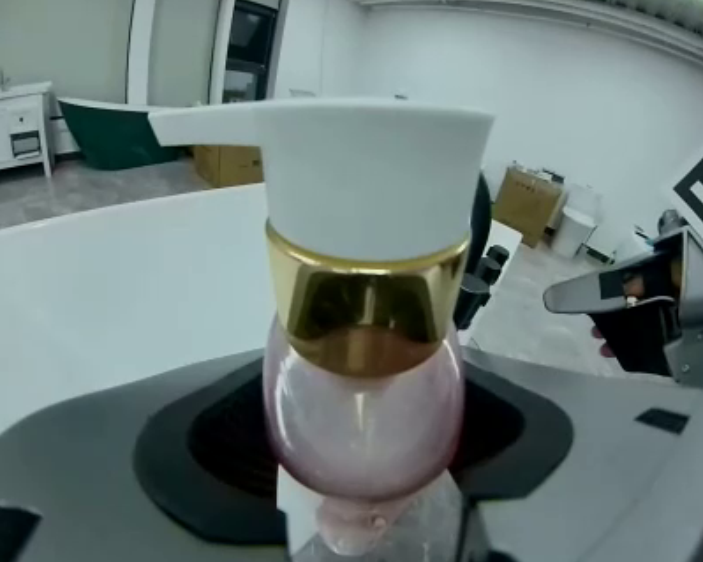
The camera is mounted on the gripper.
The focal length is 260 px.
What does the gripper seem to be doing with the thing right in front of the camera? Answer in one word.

Grasping

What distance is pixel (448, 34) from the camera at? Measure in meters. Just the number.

2.41

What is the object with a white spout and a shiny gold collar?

A pump bottle

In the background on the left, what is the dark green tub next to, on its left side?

A white cabinet

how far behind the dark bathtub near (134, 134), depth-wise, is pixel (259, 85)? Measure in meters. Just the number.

1.23

